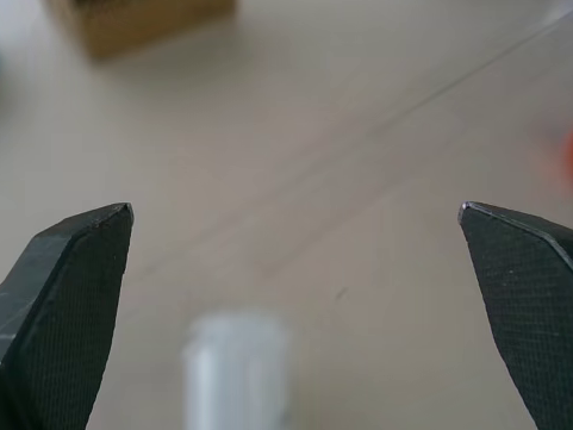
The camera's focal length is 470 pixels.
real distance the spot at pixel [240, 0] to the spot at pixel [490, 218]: 34.3cm
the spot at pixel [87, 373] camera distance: 7.3cm
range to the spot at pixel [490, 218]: 9.4cm
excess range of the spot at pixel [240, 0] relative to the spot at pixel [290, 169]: 11.1cm
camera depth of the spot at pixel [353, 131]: 28.9cm
